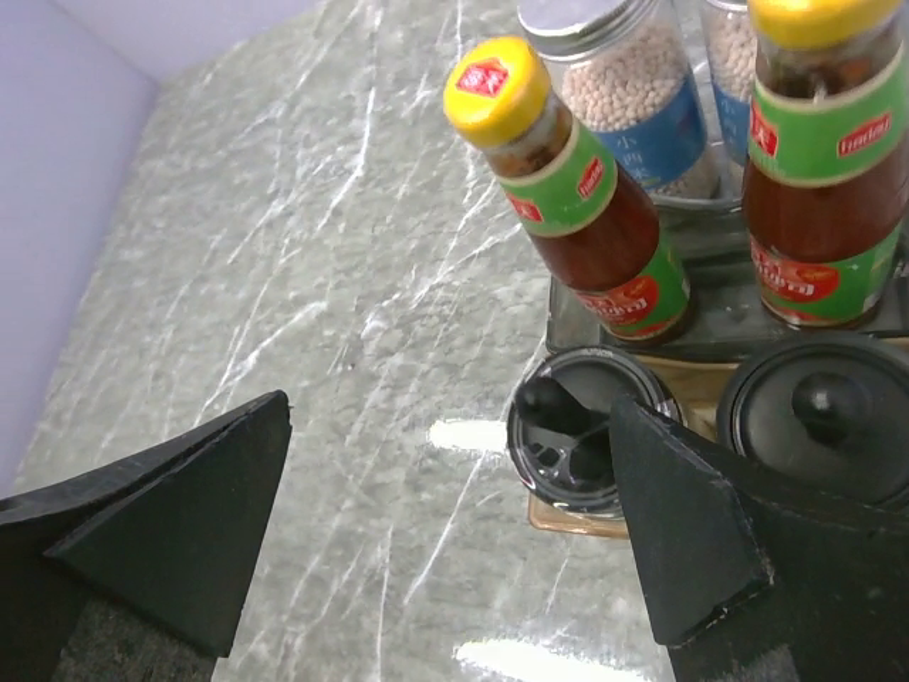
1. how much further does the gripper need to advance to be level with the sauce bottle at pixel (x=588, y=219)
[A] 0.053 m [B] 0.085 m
B
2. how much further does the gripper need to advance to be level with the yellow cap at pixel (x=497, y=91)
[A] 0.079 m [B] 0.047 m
A
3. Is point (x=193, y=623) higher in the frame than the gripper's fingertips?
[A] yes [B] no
B
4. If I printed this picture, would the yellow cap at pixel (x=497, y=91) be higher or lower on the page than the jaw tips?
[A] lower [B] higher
B
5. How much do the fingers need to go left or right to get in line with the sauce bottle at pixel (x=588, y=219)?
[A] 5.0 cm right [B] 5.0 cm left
A
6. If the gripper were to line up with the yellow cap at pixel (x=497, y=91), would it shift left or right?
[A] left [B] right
B
